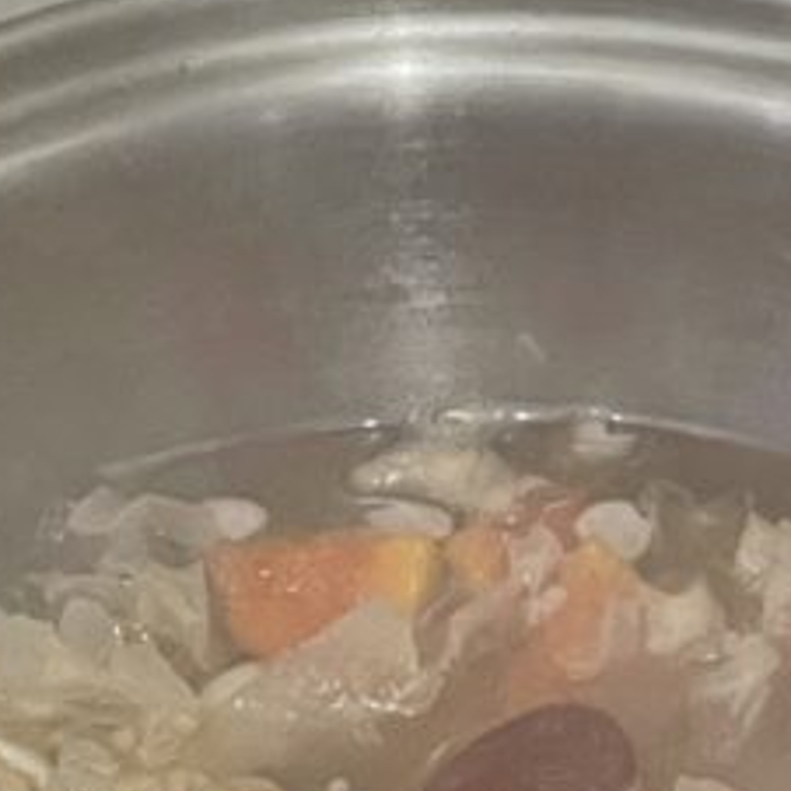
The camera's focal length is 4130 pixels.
1. The diced papaya at column 316, row 582 length? [meters]
0.03 m
2. The diced papaya at column 316, row 582 — depth? [meters]
0.51 m
